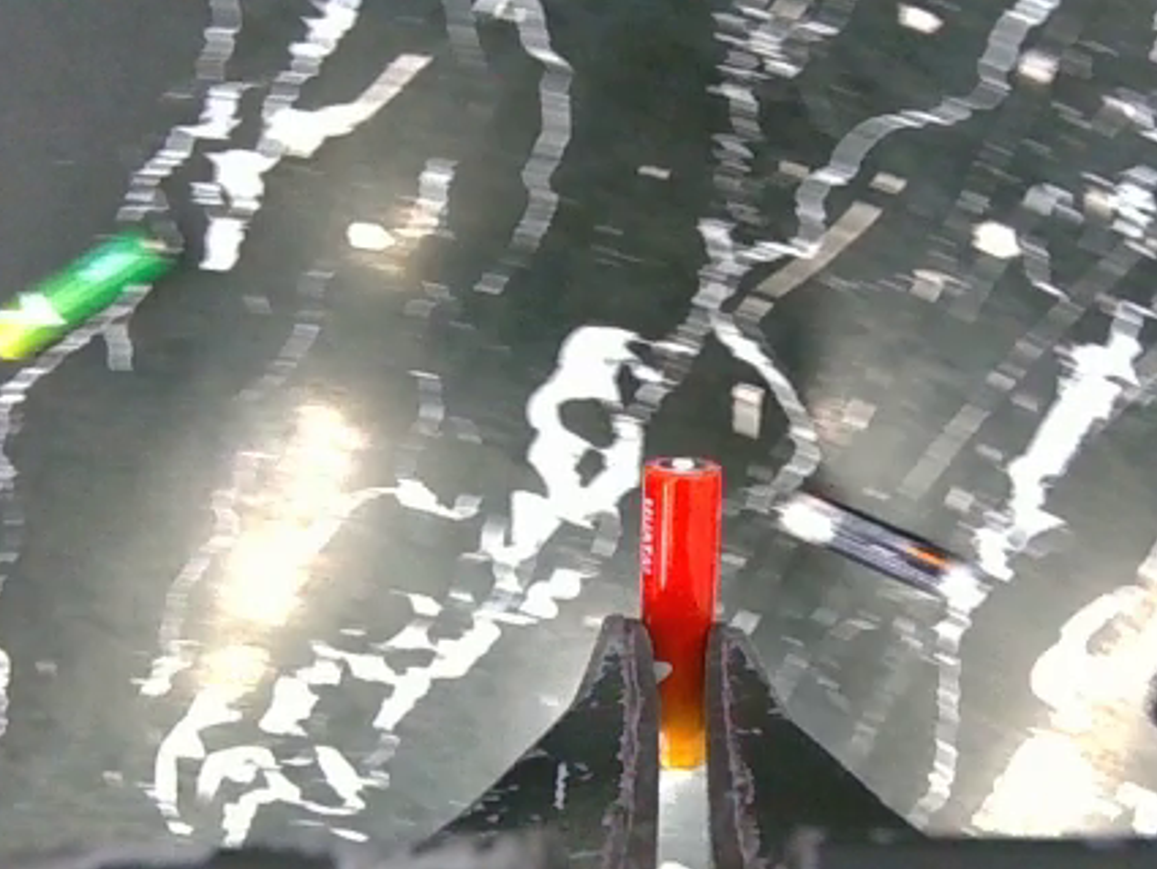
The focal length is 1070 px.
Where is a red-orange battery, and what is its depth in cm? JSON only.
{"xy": [681, 570], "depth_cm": 13.9}
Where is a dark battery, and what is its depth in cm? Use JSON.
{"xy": [877, 538], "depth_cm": 23.5}
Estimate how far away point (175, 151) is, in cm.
23.0
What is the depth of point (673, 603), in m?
0.140
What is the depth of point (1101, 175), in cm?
22.7
